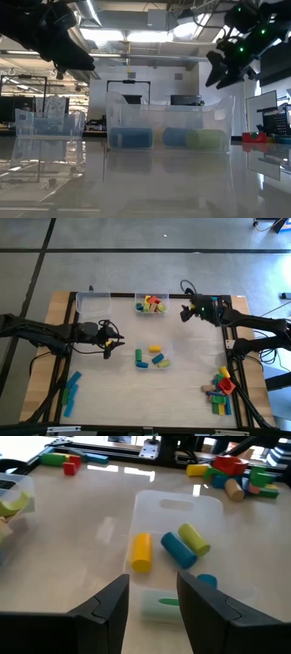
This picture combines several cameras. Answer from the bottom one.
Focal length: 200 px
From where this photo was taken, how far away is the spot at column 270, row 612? That's 28.4 centimetres.
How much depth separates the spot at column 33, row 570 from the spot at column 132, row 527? The spot at column 132, row 527 is 7.9 centimetres farther back.
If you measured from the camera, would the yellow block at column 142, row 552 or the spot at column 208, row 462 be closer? The yellow block at column 142, row 552, it seems.
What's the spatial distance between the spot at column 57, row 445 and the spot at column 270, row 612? Close to 70.1 centimetres.
